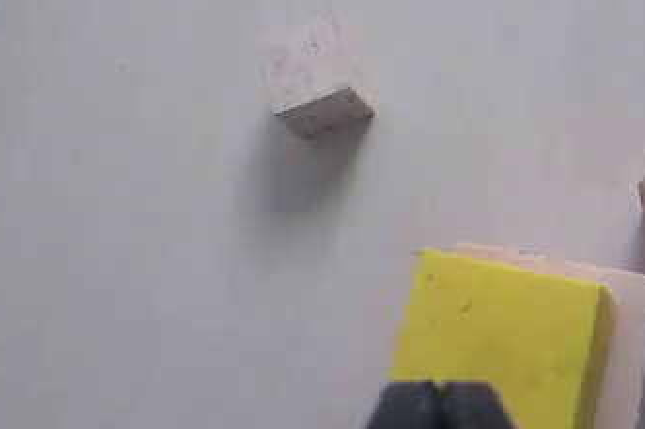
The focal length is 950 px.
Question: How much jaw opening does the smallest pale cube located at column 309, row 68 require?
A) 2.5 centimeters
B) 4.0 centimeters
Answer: B) 4.0 centimeters

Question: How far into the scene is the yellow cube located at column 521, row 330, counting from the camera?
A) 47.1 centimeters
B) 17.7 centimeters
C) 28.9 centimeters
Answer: C) 28.9 centimeters

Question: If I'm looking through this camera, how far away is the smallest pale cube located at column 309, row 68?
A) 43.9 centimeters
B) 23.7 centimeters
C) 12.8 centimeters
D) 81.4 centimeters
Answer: A) 43.9 centimeters

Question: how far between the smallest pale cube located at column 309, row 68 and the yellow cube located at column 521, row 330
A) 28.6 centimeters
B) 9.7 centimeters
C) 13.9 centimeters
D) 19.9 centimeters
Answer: D) 19.9 centimeters

